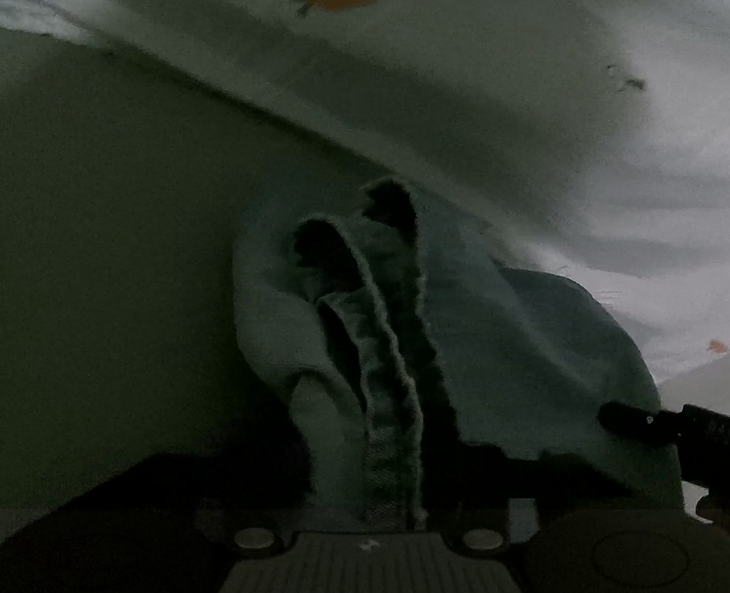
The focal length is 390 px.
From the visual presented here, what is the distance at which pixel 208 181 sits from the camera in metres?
0.247

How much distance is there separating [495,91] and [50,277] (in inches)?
13.27

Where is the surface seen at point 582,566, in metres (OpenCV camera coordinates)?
(0.035, 0.042, 0.044)

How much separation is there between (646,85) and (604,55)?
5.4 centimetres

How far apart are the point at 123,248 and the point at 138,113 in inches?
5.24

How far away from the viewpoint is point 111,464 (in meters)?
0.130

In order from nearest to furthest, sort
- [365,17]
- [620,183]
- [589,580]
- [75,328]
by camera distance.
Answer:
[589,580] → [75,328] → [365,17] → [620,183]

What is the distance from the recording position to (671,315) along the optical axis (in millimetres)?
443

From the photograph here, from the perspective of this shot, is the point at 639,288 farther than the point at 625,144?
Yes

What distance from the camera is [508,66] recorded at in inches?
10.41

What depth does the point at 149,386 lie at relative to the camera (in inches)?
6.28

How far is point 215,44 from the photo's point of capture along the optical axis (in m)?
0.253

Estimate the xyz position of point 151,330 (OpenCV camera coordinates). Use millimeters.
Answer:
(-106, 15, 174)

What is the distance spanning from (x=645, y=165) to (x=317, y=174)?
1.090 feet

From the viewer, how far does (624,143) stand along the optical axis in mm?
303

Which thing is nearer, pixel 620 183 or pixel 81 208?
pixel 81 208

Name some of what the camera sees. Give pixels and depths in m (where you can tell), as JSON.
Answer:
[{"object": "dull green table", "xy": [84, 268], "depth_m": 0.164}, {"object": "teal towel", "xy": [524, 351]}, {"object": "white carrot-print garment", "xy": [524, 88], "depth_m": 0.279}]

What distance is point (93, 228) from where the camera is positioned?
17.7 centimetres
